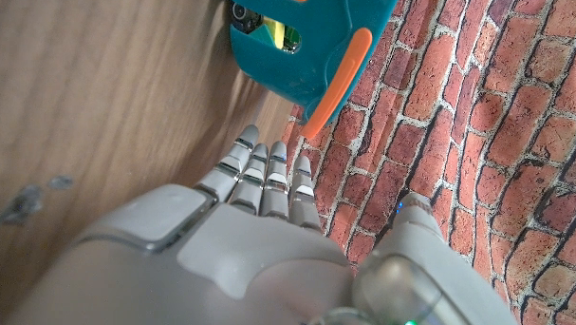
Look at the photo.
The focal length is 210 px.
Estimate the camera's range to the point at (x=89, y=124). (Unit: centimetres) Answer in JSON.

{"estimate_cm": 9.2}

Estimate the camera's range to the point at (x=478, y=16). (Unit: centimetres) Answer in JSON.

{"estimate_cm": 50.3}

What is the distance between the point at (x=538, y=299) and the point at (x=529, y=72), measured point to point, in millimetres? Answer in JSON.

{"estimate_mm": 519}

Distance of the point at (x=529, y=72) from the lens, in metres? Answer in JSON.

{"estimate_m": 0.488}

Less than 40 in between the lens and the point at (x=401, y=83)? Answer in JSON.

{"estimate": true}

